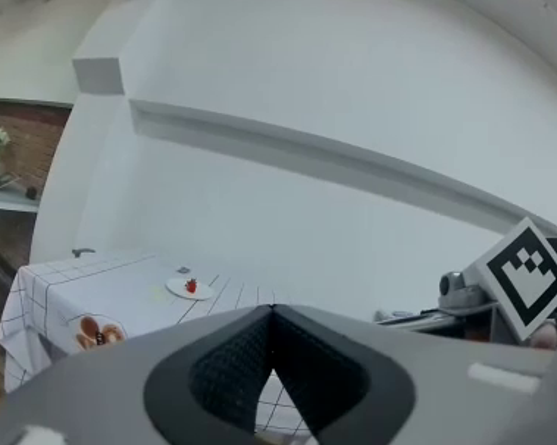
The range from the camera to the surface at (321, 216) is 105.8 cm.
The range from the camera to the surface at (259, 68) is 90.2 cm.
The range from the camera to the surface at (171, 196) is 108.6 cm.
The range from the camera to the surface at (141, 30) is 79.5 cm.
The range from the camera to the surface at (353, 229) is 105.3 cm.
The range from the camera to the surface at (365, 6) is 86.5 cm.
